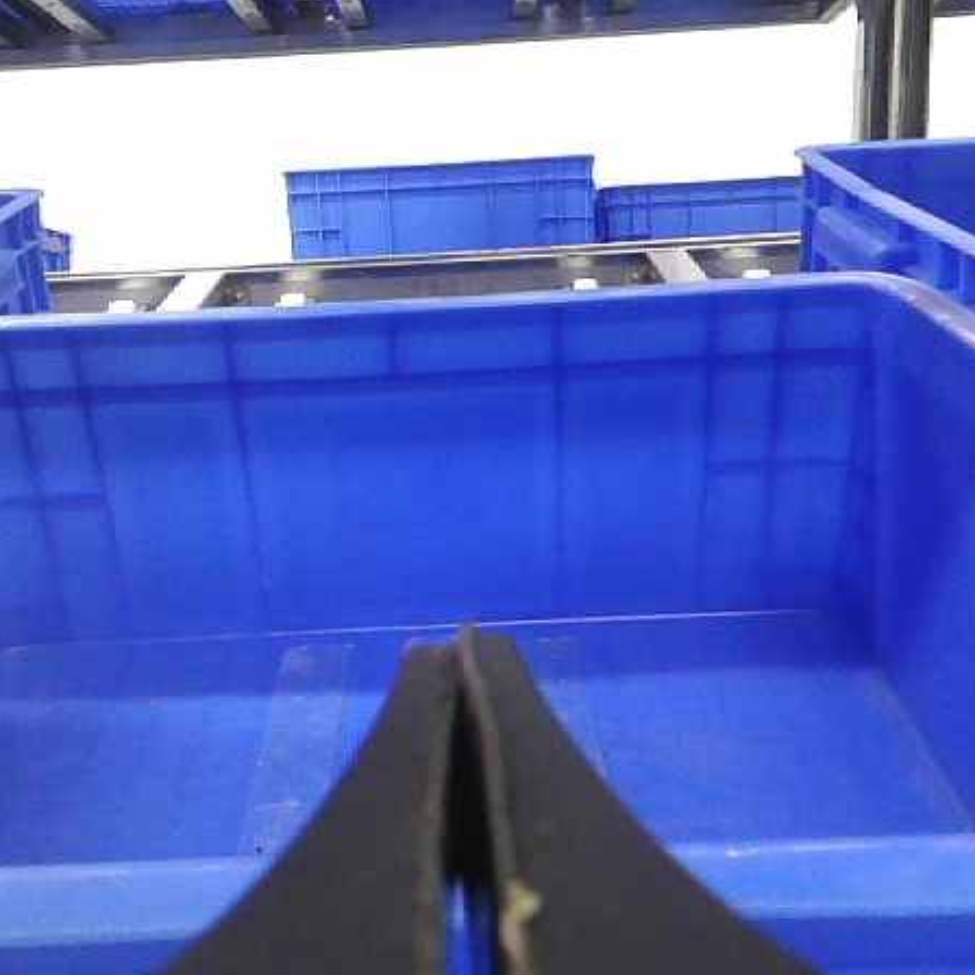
How far does the TCP still need to travel forward to reach the level of the blue crate at pixel 94,582 (cm)? Answer: 34.2 cm
Does the blue crate at pixel 94,582 appear on the right-hand side relative to the gripper? (Y/N) Answer: N
